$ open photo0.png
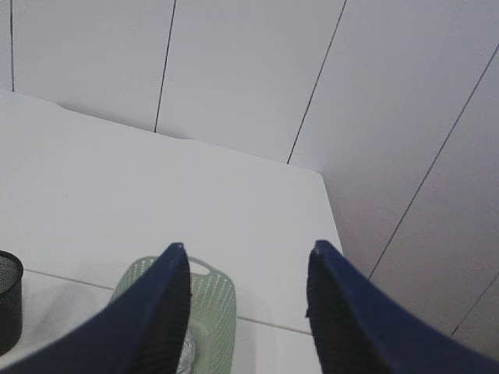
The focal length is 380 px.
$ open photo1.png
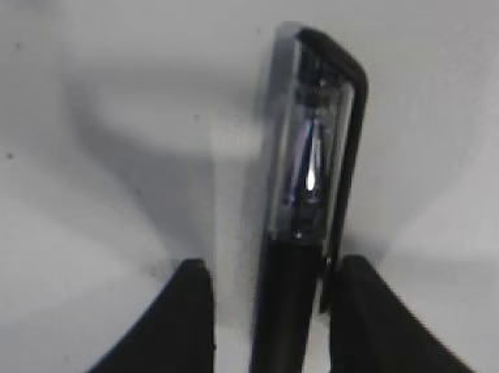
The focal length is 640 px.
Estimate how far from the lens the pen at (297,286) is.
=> 118 millimetres
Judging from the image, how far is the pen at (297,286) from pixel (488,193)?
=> 39 millimetres
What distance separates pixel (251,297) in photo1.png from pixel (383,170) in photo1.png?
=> 37 millimetres
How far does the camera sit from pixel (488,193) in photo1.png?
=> 115 millimetres
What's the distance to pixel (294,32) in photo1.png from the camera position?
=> 109 millimetres
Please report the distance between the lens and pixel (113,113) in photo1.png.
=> 118 millimetres
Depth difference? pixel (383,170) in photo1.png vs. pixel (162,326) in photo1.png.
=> 23 millimetres
